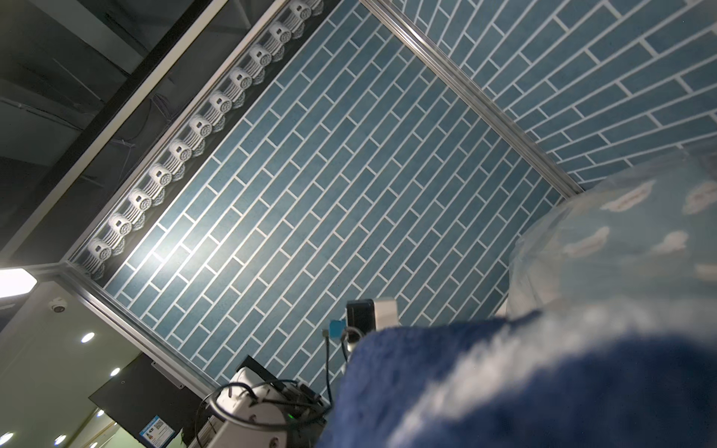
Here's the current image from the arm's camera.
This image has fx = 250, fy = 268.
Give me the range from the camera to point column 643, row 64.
42.4 centimetres.
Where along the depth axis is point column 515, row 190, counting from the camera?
73.6 centimetres.
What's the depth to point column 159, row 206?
65.8 centimetres.
